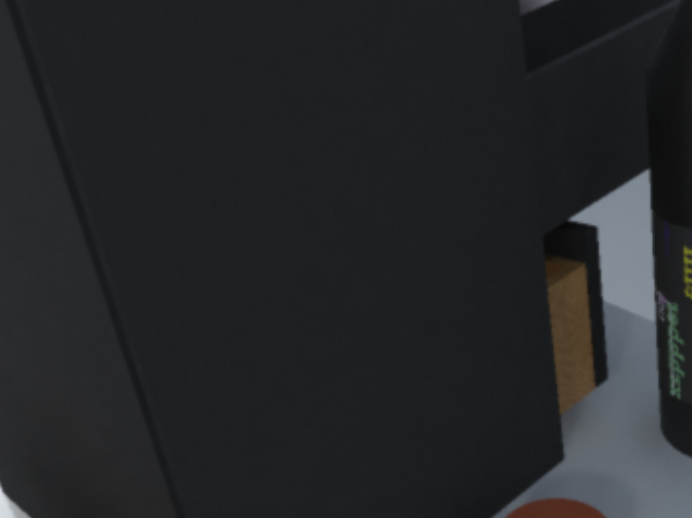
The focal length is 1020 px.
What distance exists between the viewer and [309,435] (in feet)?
1.61

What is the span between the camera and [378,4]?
46.5 centimetres

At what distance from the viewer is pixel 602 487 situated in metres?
0.62

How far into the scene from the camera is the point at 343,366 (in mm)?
498

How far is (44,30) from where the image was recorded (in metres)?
0.36

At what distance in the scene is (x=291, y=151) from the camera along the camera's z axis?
44.9cm
